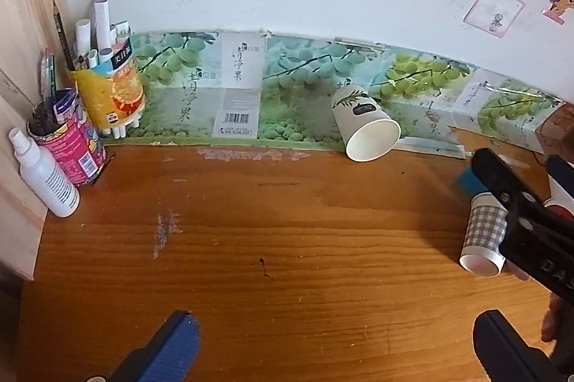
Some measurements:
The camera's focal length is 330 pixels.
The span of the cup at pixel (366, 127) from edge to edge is 0.060 m.
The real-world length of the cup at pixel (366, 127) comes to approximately 0.098 m.
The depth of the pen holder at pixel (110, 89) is 0.283 m.
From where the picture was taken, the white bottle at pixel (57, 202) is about 0.272 m away.
